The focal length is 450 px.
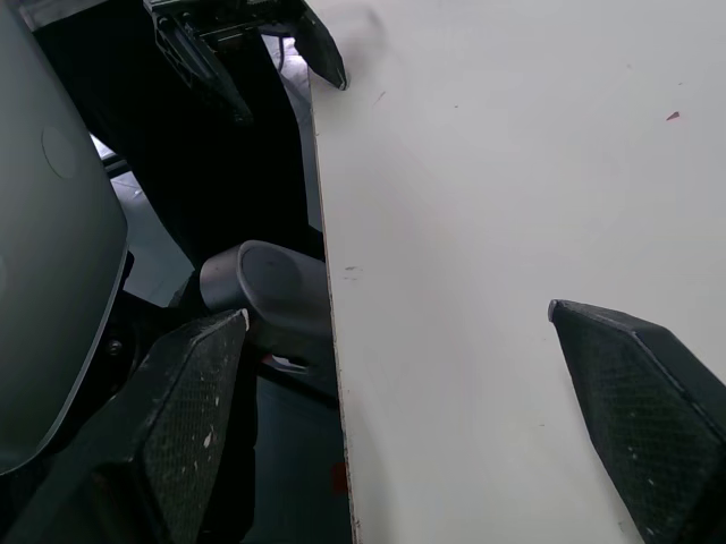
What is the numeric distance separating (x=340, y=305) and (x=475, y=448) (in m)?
0.07

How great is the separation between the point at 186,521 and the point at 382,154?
0.605 ft

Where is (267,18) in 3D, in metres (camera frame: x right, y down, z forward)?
(-0.057, -0.159, 0.278)

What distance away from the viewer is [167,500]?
0.201 feet

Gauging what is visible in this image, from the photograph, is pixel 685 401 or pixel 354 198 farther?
pixel 354 198

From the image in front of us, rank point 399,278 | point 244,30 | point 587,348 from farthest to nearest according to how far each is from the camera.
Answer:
1. point 244,30
2. point 399,278
3. point 587,348

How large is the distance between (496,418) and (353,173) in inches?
5.38

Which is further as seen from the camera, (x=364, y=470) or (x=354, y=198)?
(x=354, y=198)

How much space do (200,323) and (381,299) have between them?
0.09 meters

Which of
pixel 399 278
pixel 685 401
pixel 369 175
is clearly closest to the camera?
pixel 685 401

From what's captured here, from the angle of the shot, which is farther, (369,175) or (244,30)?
(244,30)

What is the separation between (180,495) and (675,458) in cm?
7.2

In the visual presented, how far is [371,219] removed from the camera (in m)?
0.20

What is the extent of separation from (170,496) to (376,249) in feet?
0.43

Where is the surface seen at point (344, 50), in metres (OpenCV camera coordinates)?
(-0.009, -0.146, 0.292)

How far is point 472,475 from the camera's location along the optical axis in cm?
11.7

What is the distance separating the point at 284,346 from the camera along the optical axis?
0.42 meters

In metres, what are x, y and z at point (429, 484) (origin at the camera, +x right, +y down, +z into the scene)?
(0.019, 0.057, 0.120)

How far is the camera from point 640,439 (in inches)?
2.79

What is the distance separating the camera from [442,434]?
0.416 feet

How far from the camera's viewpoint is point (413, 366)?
0.471 ft

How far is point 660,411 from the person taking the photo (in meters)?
0.07

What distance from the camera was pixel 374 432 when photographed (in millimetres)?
137
